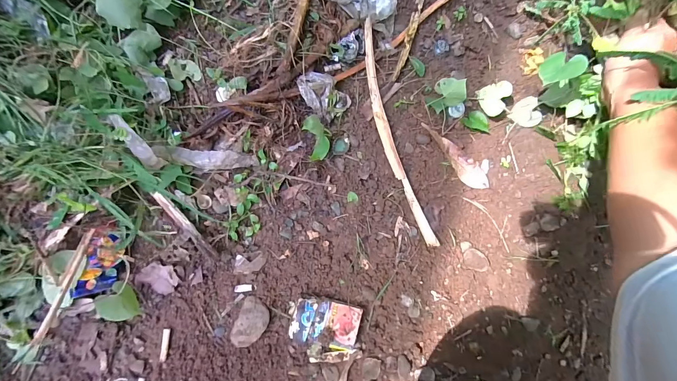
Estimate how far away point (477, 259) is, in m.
0.461
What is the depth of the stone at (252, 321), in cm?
43.4
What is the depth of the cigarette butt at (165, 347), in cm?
42.5
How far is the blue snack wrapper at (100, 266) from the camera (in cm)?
40.3
